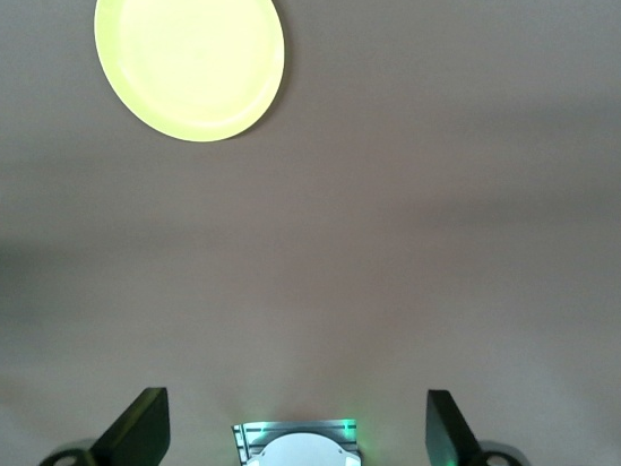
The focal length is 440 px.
With point (106, 82) as zero, what's the depth of point (244, 419)?
(1) 21.1 centimeters
(2) 9.8 centimeters
(1)
What's the distance from my viewpoint to point (130, 242)?
(1) 55.7 centimeters
(2) 32.2 centimeters
(3) 96.3 centimeters
(1)
Determine the distance from point (466, 3) to point (130, 242).
(1) 22.5 centimeters
(2) 46.6 centimeters
(2)
Say the depth of the yellow plate seen at (189, 50).
(1) 175.8 centimeters
(2) 89.4 centimeters
(3) 45.5 centimeters
(3)
